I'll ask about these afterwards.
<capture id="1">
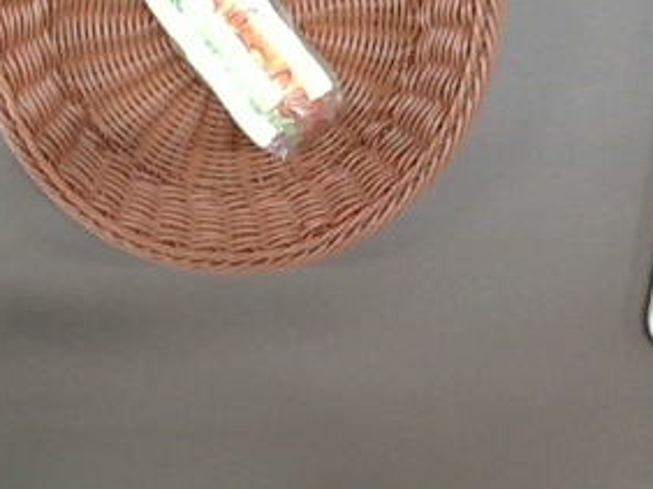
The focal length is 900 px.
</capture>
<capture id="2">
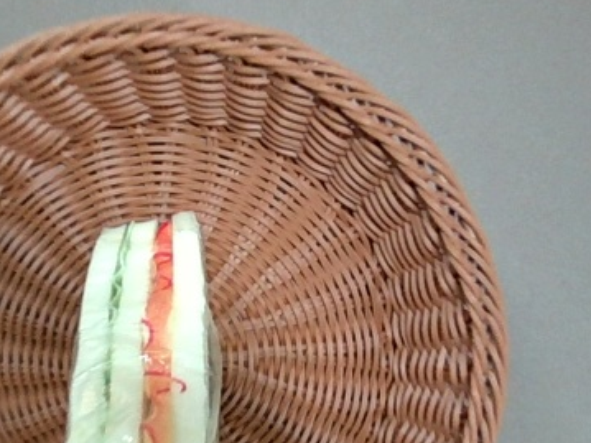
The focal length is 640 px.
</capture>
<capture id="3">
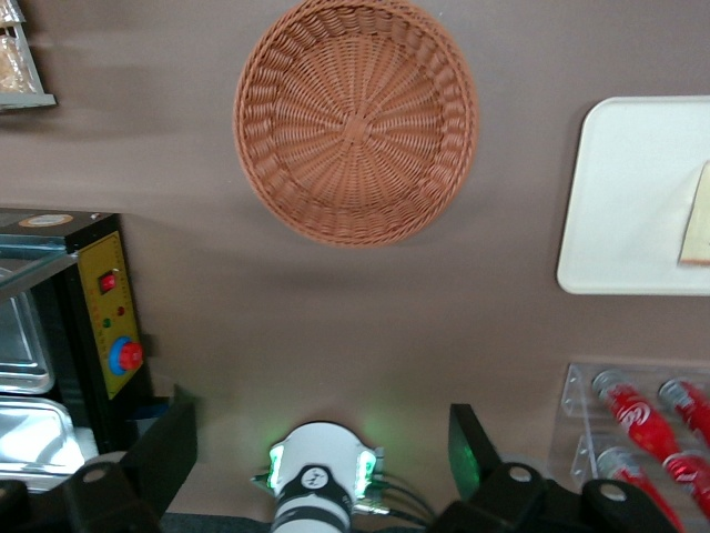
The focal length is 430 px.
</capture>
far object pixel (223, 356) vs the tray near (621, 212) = pixel (223, 356)
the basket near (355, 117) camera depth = 21.6 inches
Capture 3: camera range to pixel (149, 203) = 24.4 inches
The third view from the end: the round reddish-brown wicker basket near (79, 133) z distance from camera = 21.4 inches
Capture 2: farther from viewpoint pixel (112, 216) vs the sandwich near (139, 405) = pixel (112, 216)
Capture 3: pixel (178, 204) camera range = 24.3 inches
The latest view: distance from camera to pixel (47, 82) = 22.2 inches
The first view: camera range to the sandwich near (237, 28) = 18.3 inches
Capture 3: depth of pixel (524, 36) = 20.2 inches
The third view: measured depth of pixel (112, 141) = 23.2 inches
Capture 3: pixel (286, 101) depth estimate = 21.5 inches
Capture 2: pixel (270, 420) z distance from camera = 11.9 inches
